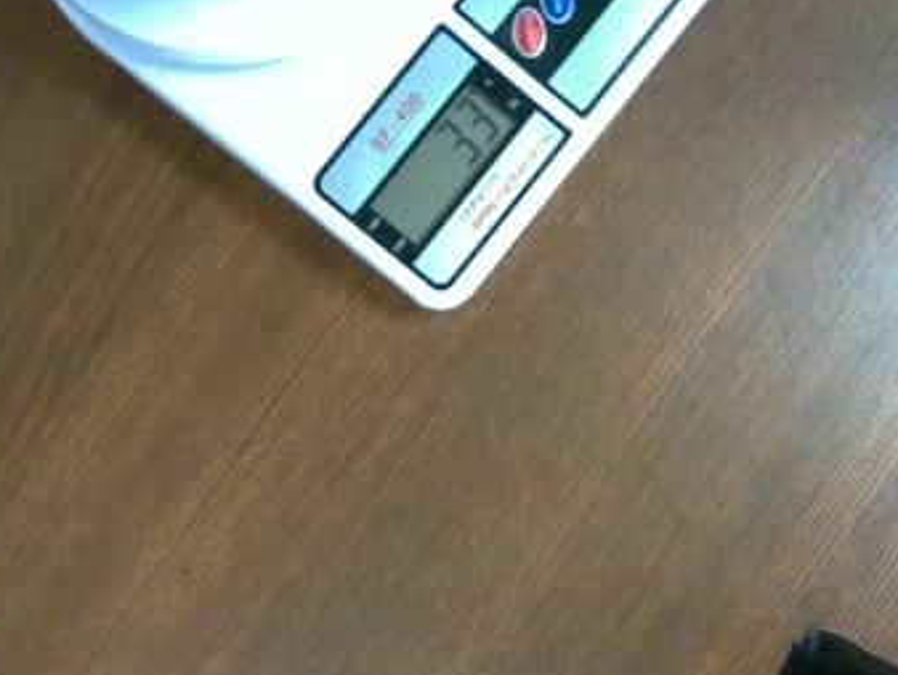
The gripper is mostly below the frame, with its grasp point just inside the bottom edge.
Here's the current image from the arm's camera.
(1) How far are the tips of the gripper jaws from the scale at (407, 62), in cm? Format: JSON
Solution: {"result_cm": 22.5}
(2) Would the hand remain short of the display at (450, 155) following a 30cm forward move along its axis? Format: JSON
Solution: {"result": false}
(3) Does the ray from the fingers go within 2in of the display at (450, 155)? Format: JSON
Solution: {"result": true}
